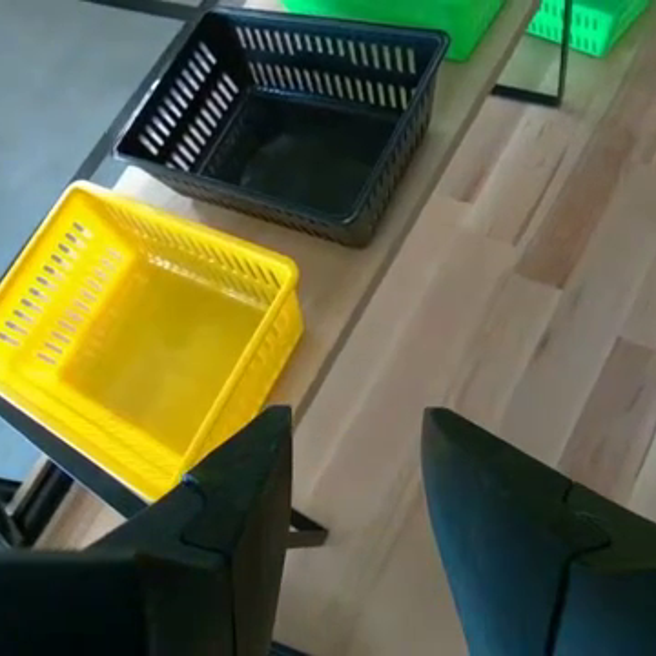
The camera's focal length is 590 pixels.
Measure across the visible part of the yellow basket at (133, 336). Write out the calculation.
Physical size ≈ 12.0 cm
Edge pixels: (63, 440), (211, 230)
Apparent size = √((211 - 63)² + (440 - 230)²) = 257 px
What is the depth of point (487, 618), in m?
0.078
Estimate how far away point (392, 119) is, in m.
0.353
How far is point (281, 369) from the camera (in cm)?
29.5
